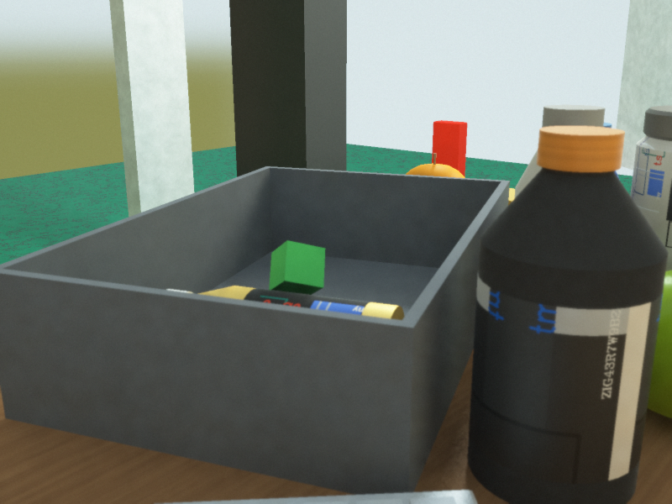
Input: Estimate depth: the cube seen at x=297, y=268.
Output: 376 millimeters
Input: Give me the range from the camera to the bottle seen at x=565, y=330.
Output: 246 millimeters
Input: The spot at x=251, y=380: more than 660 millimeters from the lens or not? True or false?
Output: false
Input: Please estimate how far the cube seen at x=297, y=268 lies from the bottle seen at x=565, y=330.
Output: 166 millimeters
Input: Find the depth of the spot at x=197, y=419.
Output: 298 millimeters
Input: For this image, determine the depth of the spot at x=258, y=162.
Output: 1973 millimeters
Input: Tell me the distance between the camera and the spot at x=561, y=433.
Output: 257 millimeters
